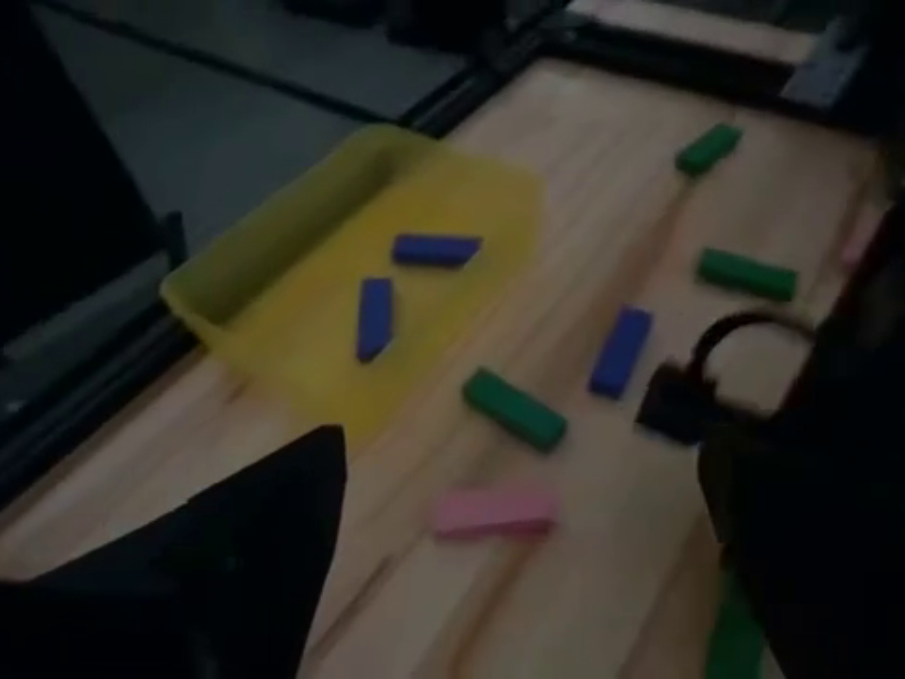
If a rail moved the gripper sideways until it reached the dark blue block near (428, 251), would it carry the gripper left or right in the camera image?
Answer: left
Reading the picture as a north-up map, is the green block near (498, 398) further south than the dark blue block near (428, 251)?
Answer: yes
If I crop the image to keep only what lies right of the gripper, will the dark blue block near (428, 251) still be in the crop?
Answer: no
